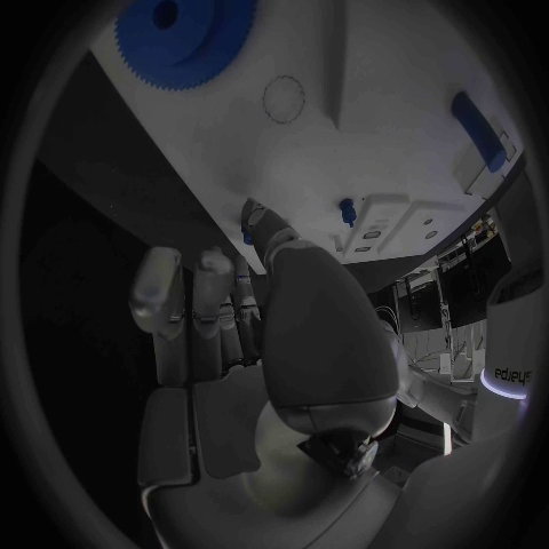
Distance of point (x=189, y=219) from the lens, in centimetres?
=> Depth: 15.1 cm.
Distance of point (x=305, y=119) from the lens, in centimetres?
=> Depth: 7.2 cm.
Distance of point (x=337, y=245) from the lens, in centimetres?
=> Depth: 18.5 cm.
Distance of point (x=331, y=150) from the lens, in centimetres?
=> Depth: 8.9 cm.
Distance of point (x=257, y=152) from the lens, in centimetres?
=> Depth: 9.2 cm.
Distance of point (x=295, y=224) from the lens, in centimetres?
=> Depth: 16.7 cm.
